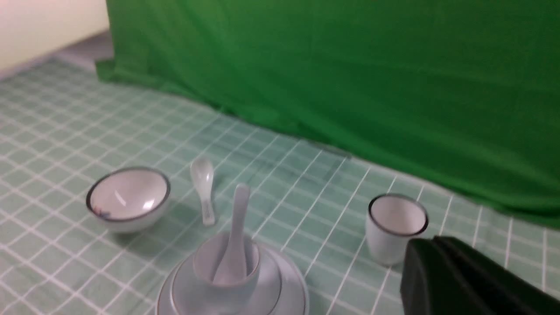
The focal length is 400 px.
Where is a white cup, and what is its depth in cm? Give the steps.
Position in the image: (397, 220)
Opposite edges: (370, 253), (410, 198)
Apparent span = √((410 − 370)² + (253 − 198)²) = 68 px
Real span ≈ 9.3 cm
Distance from the camera = focal length × real span / apparent span = 400 × 9.3 / 68 = 54.7 cm
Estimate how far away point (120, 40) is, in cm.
91.1
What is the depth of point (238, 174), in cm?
68.7
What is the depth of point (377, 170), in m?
0.714
